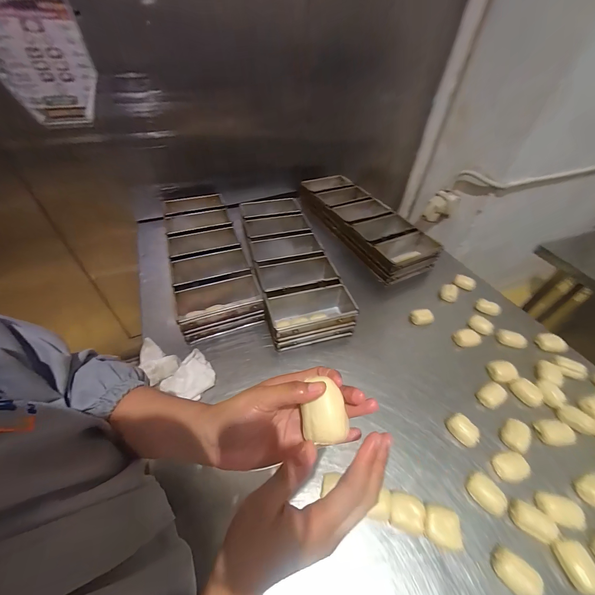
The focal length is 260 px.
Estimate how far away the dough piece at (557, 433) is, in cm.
53.6
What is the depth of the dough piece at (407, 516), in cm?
44.9
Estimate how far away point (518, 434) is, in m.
0.508
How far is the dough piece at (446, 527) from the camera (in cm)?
43.9
